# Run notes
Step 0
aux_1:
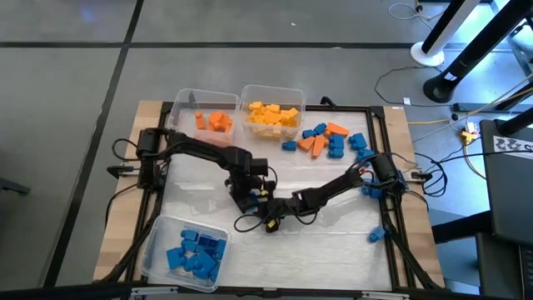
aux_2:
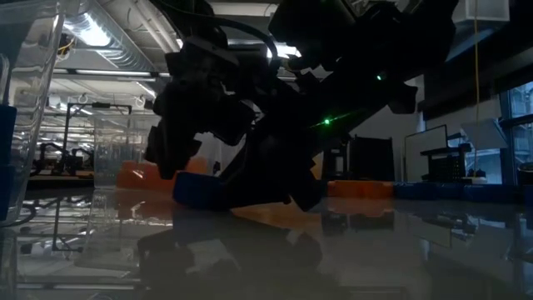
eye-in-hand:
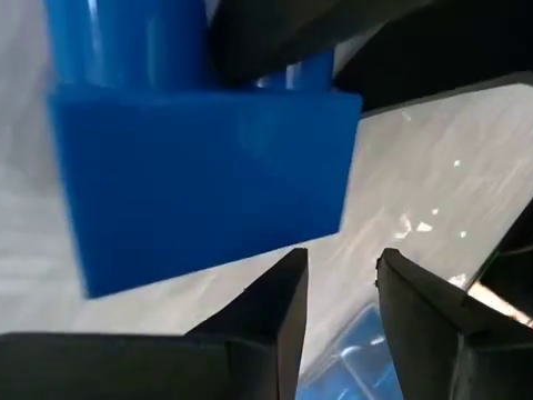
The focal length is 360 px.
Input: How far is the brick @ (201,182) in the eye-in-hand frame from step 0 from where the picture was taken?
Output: Estimated at 8.0 centimeters.
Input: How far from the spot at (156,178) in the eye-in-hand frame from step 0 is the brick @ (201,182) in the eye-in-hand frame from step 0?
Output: I get 1.0 centimeters.
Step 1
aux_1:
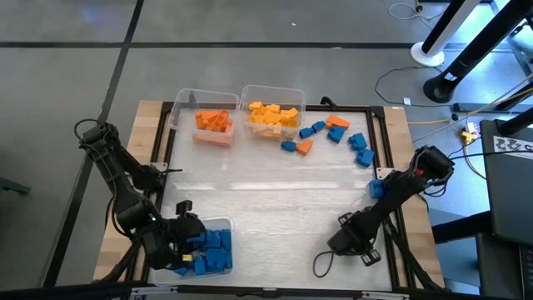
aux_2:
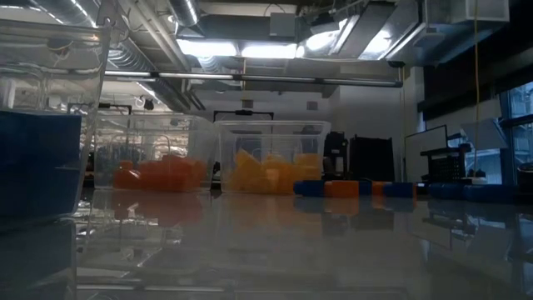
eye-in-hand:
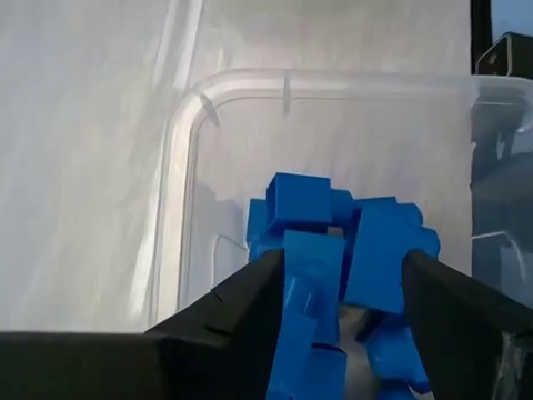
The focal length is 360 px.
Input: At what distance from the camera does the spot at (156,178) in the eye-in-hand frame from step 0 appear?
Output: Depth: 7.4 centimeters.
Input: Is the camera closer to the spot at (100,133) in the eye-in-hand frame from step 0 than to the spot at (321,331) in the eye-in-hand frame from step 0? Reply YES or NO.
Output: YES.
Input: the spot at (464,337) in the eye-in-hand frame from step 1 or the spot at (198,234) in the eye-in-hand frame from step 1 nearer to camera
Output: Closer: the spot at (464,337) in the eye-in-hand frame from step 1
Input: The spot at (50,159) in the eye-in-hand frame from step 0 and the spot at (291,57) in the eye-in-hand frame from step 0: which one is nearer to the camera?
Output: That would be the spot at (291,57) in the eye-in-hand frame from step 0.
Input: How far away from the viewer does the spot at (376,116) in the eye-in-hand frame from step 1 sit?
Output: 32.0 centimeters, roughly.
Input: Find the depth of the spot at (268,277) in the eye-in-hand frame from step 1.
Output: Roughly 8.5 centimeters.
